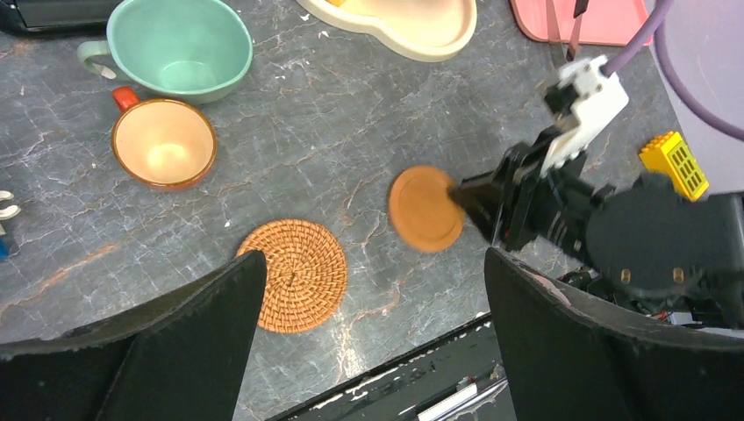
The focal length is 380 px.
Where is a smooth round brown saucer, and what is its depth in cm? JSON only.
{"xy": [427, 218], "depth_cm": 39.2}
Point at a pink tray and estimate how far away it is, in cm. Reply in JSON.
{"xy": [613, 19], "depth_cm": 61.2}
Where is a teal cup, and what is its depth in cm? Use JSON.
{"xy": [176, 44], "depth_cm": 31.1}
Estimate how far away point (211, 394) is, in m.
0.100
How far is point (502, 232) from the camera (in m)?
0.335
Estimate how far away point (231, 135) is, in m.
0.333
